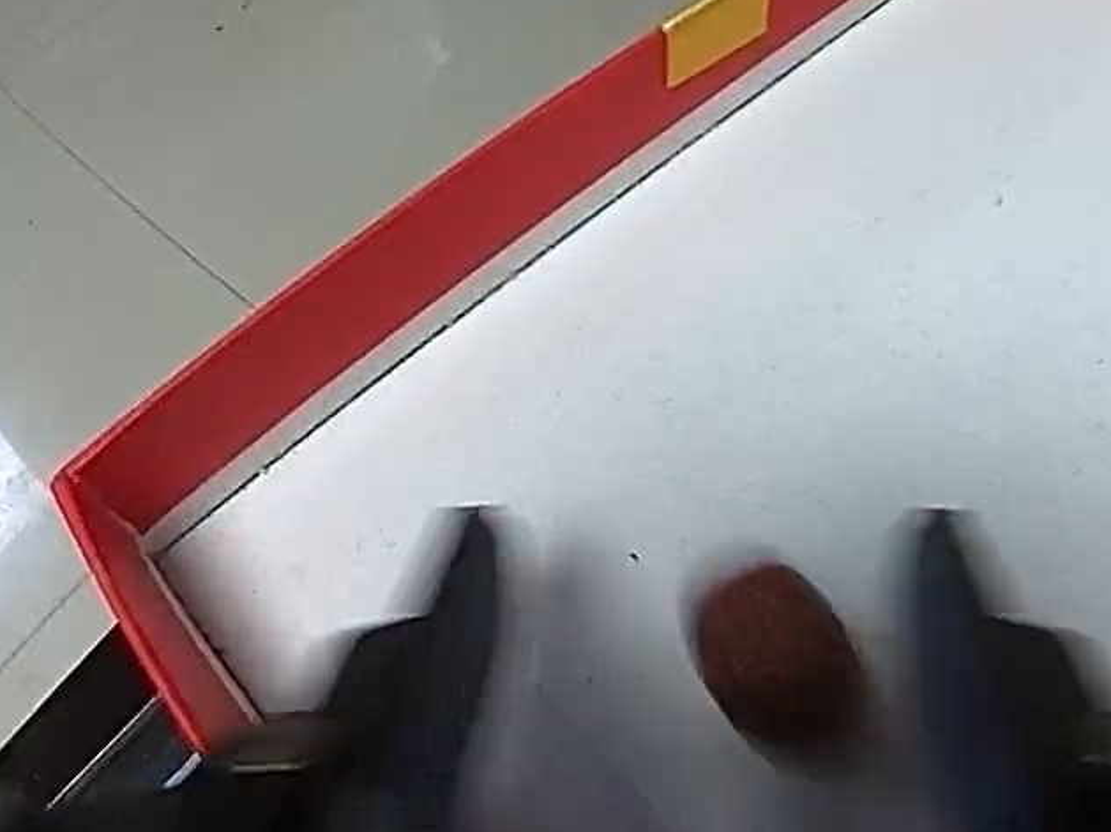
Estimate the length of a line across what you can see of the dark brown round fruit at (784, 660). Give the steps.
Actual span ≈ 1.9 cm
Endpoints: (712, 697), (845, 631)
Span in the image = sqrt((845 - 712)^2 + (697 - 631)^2) = 148 px
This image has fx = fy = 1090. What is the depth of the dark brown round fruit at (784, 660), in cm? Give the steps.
Depth = focal length * actual span / span in the image = 1090 * 1.9 / 148 = 14.0 cm
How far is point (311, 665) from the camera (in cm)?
13.6
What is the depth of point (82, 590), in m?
0.926
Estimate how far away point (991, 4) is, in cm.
21.9
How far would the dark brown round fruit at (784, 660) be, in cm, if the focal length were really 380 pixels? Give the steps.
Depth = focal length * actual span / span in the image = 380 * 1.9 / 148 = 4.9 cm
